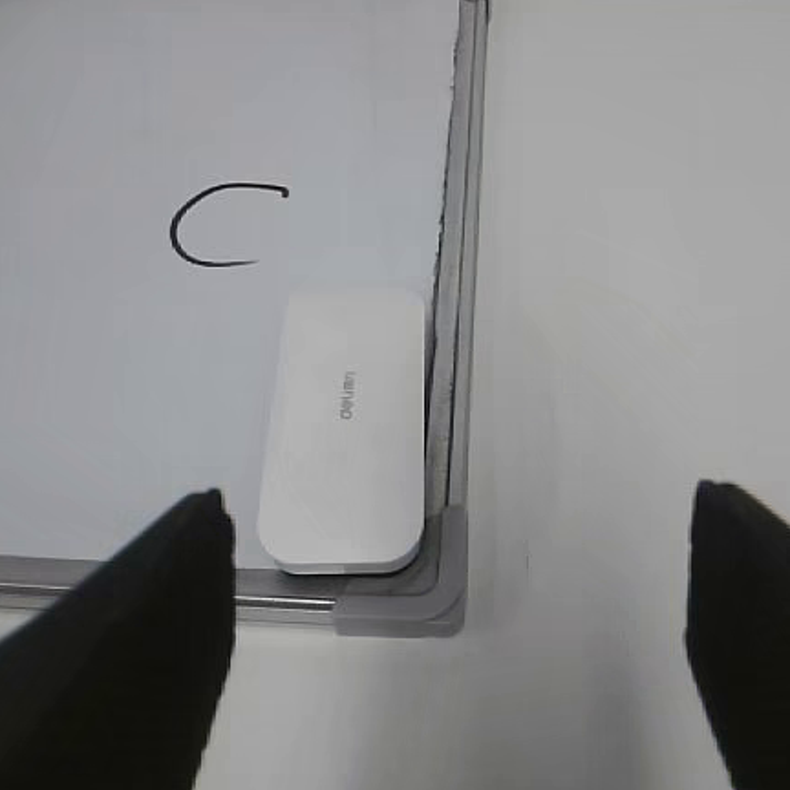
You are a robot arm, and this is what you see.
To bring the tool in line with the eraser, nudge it left.
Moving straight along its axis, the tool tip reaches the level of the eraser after 9.8 inches.
